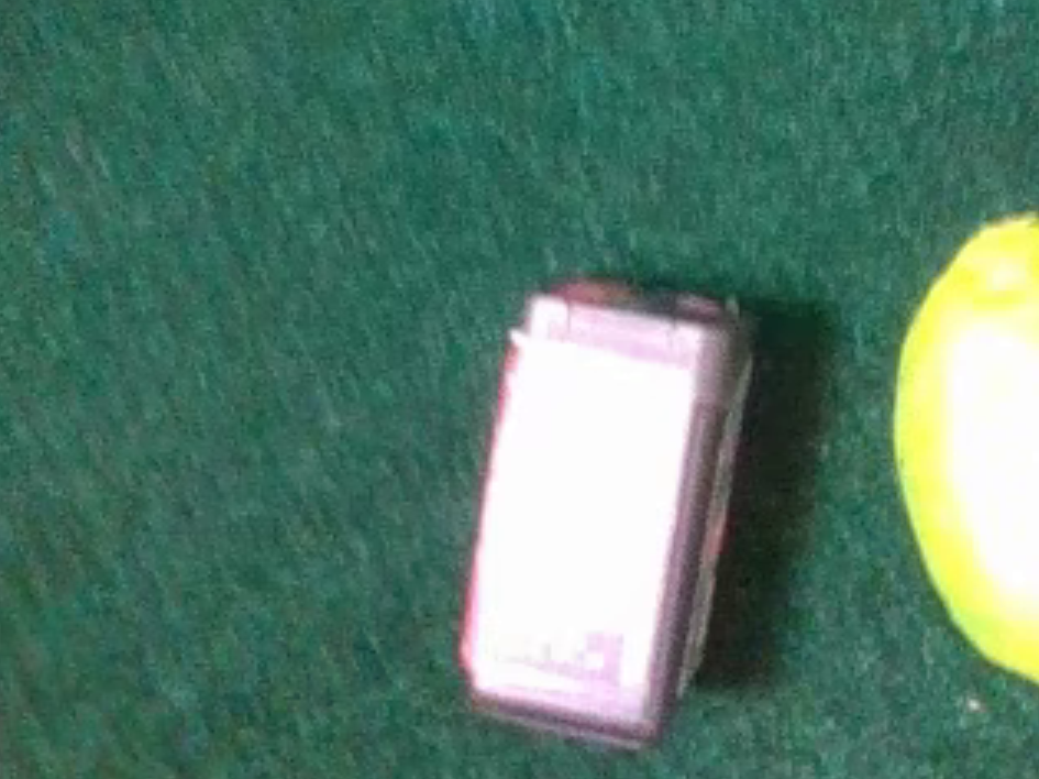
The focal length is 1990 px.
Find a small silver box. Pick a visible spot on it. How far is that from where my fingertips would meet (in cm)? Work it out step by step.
Where the fingertips would meet: pixel (781, 633), depth ≈ 12.4 cm
Small silver box: pixel (625, 381), depth ≈ 35.8 cm
Ahead = object depth − fingertip depth = 35.8 − 12.4 = 23.4 cm
Right of the fingertips ≈ -2.2 cm
Down from the fingertips ≈ 1.2 cm
Distance = √(ahead² + right² + down²) = √(23.4² + (-2.2)² + 1.2²) = 23.5 cm
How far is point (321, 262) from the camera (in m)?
0.407
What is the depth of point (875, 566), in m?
0.399
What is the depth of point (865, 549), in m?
0.400
